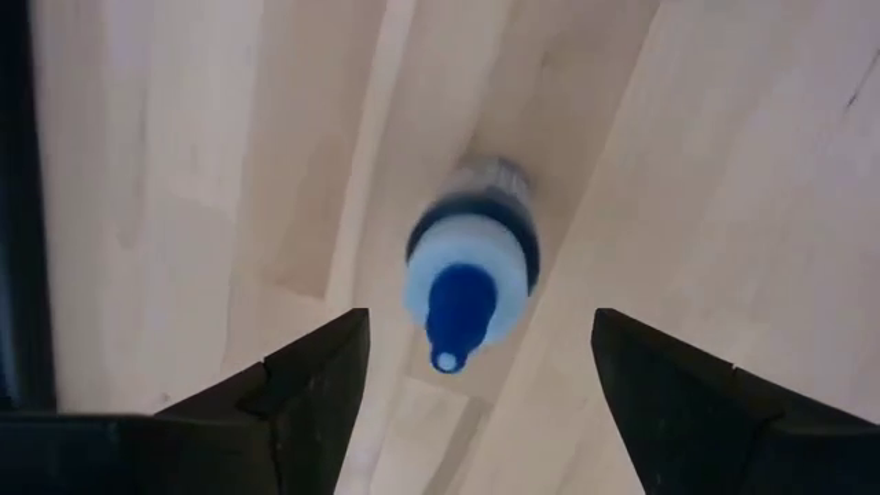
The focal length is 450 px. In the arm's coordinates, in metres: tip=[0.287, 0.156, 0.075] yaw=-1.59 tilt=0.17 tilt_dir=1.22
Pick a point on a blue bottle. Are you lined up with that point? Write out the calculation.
Blue bottle: pixel (468, 275)
Going straight down, the gripper lands at: (500, 241)
Error right in the image ~ -0.002 m
Error up in the image ~ 0.019 m, after correcting for the viewing angle (in raw pixels, the point is below the landing spot)
Image right, in the arm's axes = (cos(yaw), sin(yaw)) = (cos(-1.59), sin(-1.59)) = (-0.019, -1.000)
Image up, in the arm's axes = (-sin(yaw), cos(yaw)) = (1.000, -0.019)
Move = error right * image right + error up * image up = -0.002 * (-0.019, -1.000) + 0.019 * (1.000, -0.019) = (0.019, 0.002) m
Target = tip + move = (0.287, 0.156) + (0.019, 0.002) = (0.306, 0.158) m
Length of the move = sqrt(0.019**2 + 0.002**2) = 0.019 m
Lined up (within 0.02 m)? 0.019 < 0.02, so yes
